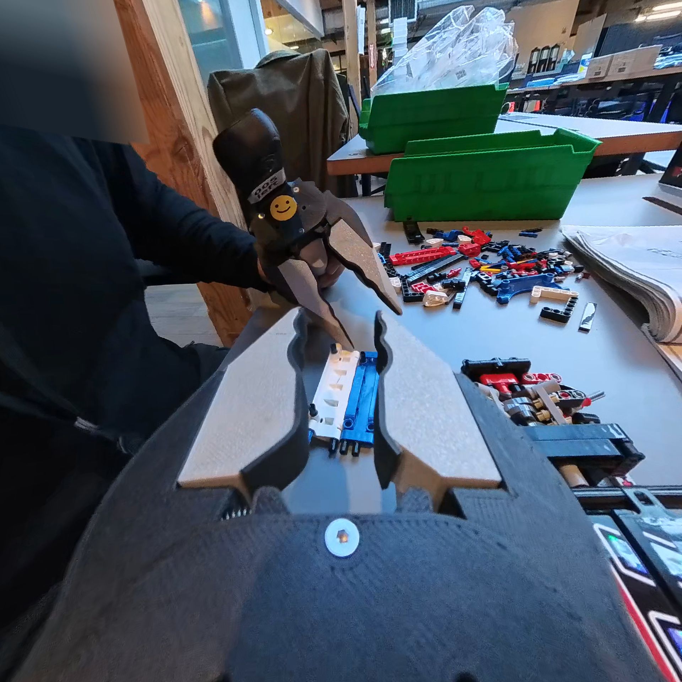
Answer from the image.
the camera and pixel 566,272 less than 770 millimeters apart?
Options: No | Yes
Yes

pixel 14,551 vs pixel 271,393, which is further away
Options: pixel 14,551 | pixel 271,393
pixel 14,551

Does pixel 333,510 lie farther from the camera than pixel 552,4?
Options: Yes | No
No

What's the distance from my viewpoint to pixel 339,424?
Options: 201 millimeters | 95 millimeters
201 millimeters

